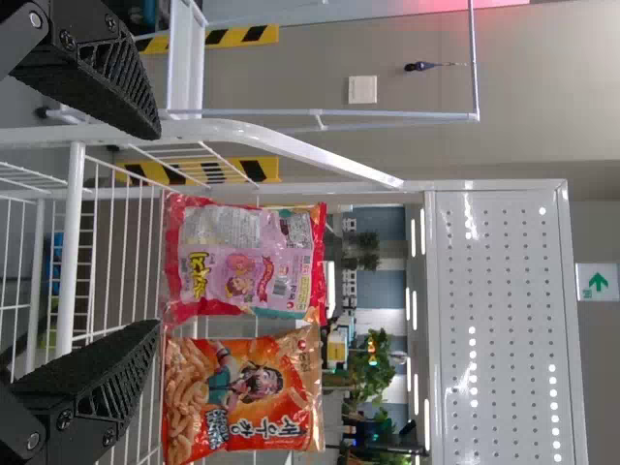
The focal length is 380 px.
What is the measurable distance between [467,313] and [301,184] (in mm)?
293

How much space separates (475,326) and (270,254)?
293 mm

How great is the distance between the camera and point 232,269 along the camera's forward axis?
1.583 feet

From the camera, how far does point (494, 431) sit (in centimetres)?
49.6

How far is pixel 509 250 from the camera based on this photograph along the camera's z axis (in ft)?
1.697

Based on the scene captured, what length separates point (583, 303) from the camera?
2.186 meters

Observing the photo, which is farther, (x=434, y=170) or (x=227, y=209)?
(x=434, y=170)

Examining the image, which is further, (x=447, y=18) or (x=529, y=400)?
(x=447, y=18)

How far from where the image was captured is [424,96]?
1547mm

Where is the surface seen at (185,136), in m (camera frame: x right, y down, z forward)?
(-0.107, -0.080, 0.328)

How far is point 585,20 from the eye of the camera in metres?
1.486

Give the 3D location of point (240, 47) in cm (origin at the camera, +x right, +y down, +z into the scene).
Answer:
(-31.0, -81.7, 170.9)

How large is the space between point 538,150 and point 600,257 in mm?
1163

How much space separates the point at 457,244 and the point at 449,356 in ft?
0.499

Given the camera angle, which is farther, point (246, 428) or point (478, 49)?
point (478, 49)

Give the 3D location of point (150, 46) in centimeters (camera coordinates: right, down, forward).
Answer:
(-73.9, -85.2, 175.7)

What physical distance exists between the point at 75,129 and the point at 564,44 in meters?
1.794

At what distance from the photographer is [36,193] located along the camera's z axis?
0.616 metres

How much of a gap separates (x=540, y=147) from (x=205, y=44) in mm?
1481

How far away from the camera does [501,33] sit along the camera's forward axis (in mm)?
1533

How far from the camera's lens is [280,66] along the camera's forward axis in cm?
166.7
